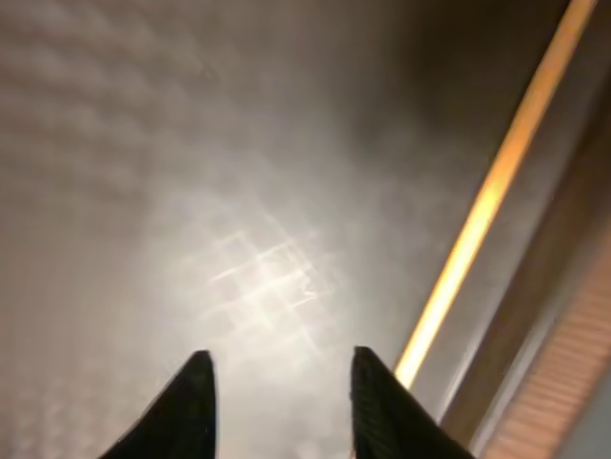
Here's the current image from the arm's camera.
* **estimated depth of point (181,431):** 67 millimetres
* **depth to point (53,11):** 145 millimetres
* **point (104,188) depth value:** 165 millimetres
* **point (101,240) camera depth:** 173 millimetres
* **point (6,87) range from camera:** 158 millimetres
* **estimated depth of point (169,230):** 167 millimetres
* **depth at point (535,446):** 174 millimetres
